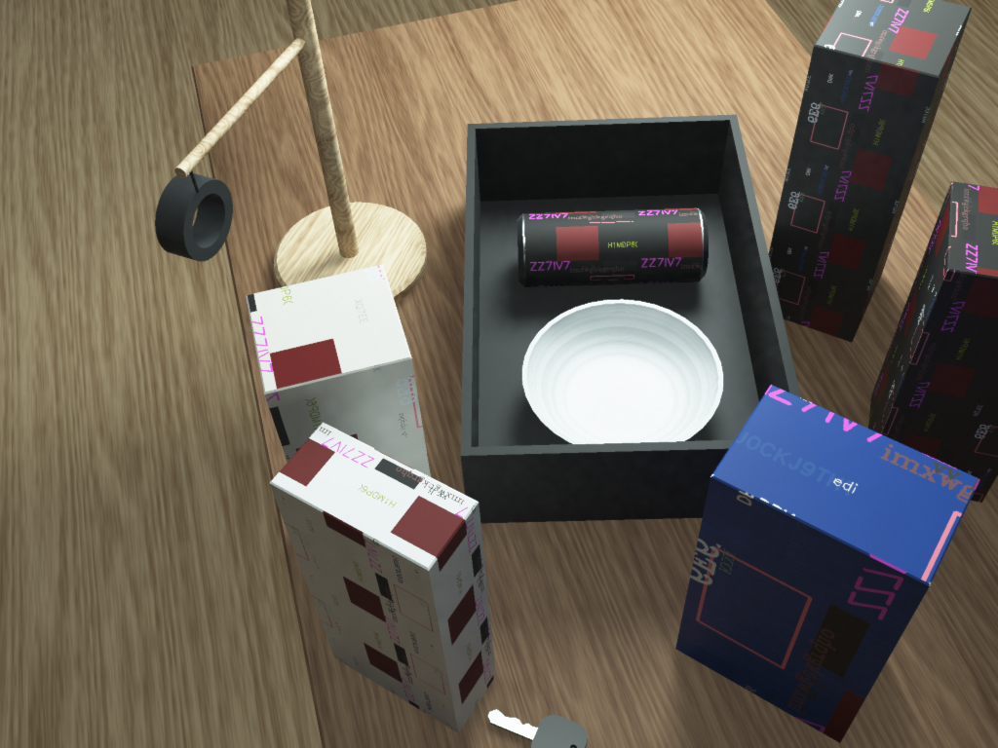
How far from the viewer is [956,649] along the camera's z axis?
24.22 inches

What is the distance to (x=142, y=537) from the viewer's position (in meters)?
1.466

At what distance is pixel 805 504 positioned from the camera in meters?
0.471

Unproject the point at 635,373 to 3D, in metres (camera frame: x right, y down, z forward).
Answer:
(0.094, 0.000, 0.741)

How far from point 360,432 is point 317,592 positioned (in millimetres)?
88

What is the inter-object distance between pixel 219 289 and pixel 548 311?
42.77 inches

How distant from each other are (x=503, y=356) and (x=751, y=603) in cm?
28.4

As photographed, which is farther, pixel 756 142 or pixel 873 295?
pixel 756 142

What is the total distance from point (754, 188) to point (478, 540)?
482 millimetres

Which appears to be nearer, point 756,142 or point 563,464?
point 563,464

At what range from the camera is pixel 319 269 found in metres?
0.805

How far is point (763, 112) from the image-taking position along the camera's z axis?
922 millimetres

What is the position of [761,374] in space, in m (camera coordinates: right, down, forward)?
(0.173, 0.000, 0.716)

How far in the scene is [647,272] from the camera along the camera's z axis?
76.8 cm

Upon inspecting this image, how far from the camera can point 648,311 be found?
0.745 m

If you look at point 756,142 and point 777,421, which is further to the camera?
point 756,142

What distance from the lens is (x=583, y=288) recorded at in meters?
0.798
